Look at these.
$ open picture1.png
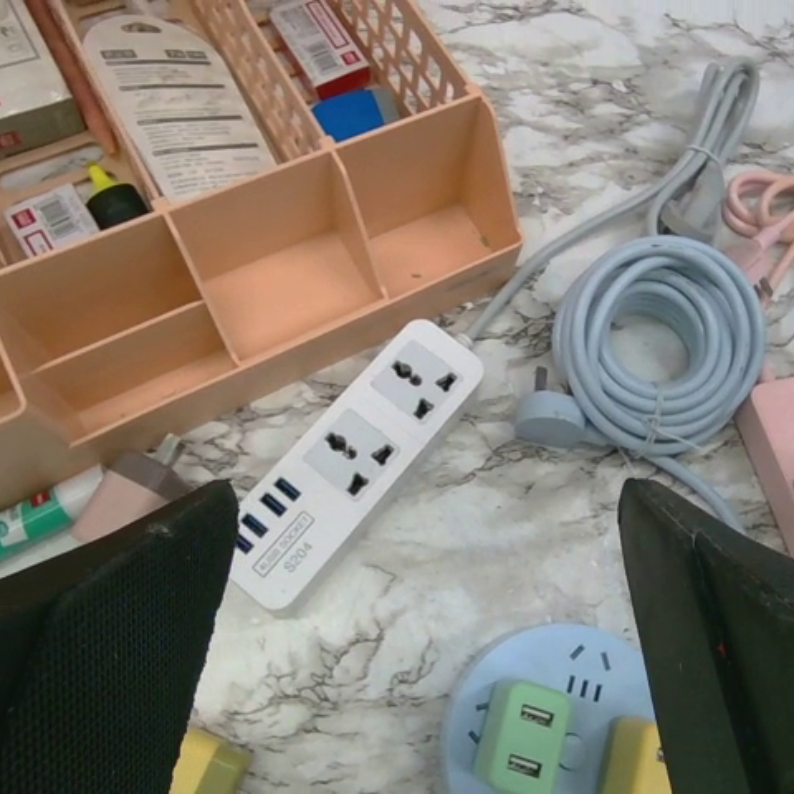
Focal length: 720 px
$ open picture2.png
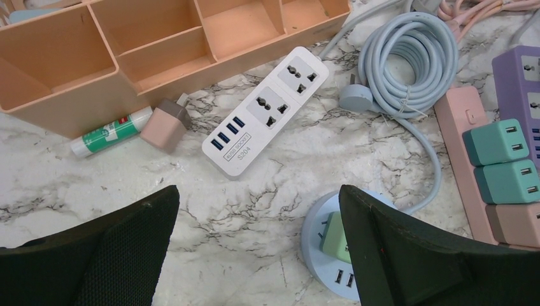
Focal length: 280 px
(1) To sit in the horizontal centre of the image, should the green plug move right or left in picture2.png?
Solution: left
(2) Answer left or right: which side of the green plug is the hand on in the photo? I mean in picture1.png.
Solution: left
